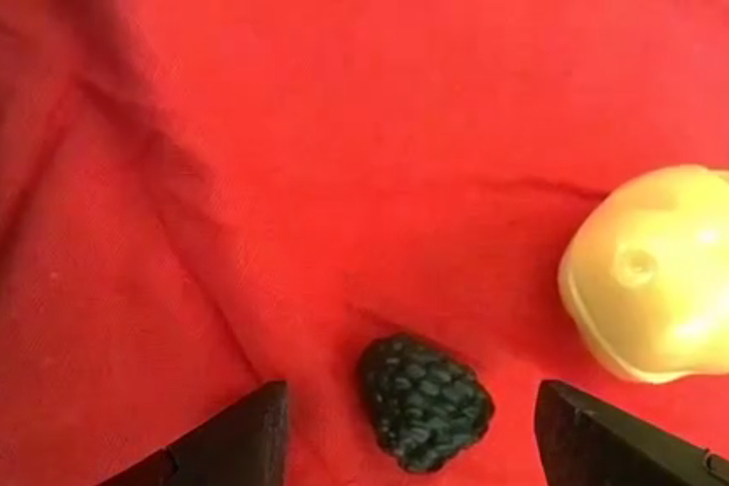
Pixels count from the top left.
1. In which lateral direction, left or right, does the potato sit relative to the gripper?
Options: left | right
right
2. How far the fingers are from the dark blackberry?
0.7 cm.
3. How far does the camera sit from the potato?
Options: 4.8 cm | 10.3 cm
10.3 cm
